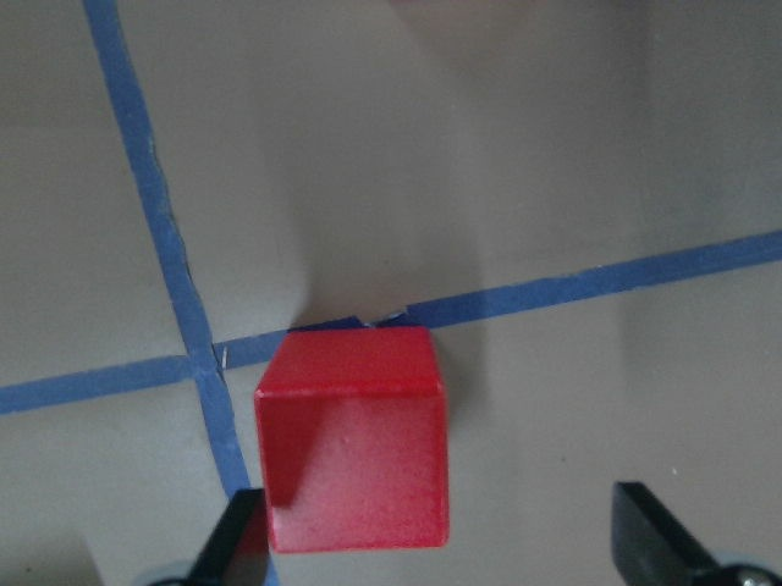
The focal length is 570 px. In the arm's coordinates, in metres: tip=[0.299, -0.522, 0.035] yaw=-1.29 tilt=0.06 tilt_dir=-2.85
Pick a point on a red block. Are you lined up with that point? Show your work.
Red block: pixel (356, 446)
Going straight down, the gripper lands at: (435, 497)
Gap right in the picture: about -0.021 m
Gap up in the picture: about 0.020 m
Picture right, in the arm's axes = (cos(yaw), sin(yaw)) = (cos(-1.29), sin(-1.29)) = (0.277, -0.961)
Picture up, in the arm's axes = (-sin(yaw), cos(yaw)) = (0.961, 0.277)
Move = gap right * picture right + gap up * picture up = -0.021 * (0.277, -0.961) + 0.020 * (0.961, 0.277) = (0.013, 0.026) m
Goal = tip + move = (0.299, -0.522) + (0.013, 0.026) = (0.312, -0.496) m
Distance to move = sqrt(0.013^2 + 0.026^2) = 0.029 m
Lined up (within 0.02 m)? 0.029 >= 0.02, so no
